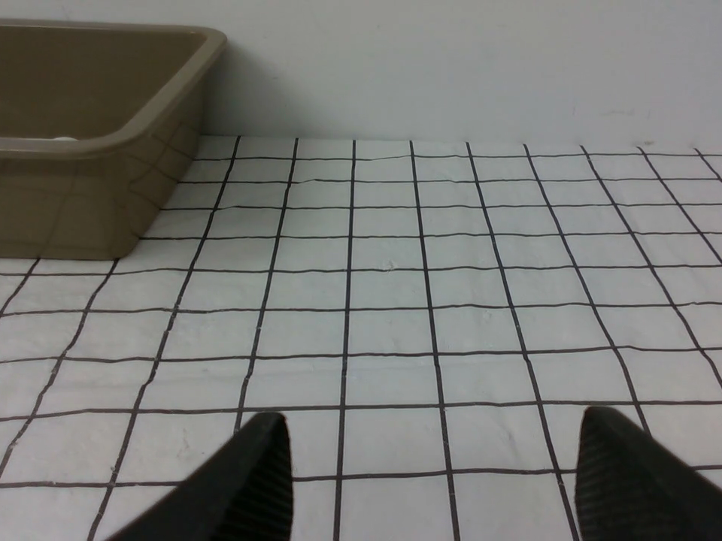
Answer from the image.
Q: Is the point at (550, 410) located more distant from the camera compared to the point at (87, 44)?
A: No
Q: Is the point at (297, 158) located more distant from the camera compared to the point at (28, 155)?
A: Yes
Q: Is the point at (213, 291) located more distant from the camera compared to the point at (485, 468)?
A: Yes
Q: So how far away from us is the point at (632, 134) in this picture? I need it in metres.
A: Roughly 0.570 m
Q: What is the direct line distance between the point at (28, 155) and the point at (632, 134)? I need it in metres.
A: Roughly 0.453 m
